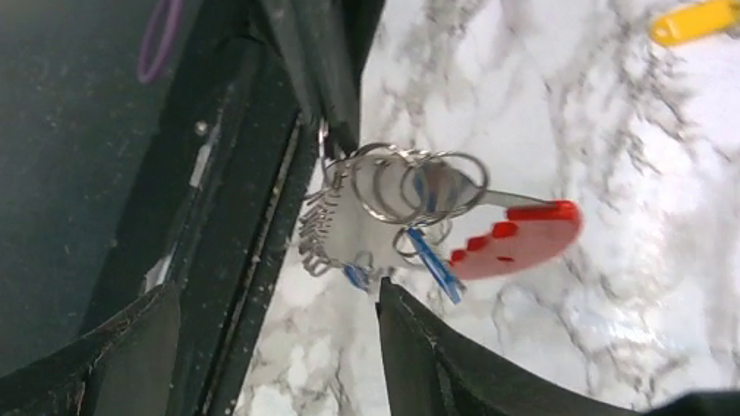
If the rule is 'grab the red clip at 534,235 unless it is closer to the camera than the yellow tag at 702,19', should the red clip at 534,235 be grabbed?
no

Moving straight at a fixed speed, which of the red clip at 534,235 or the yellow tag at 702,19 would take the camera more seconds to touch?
the yellow tag

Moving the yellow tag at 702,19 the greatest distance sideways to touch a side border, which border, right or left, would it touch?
left

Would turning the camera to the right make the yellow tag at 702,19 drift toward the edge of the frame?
no

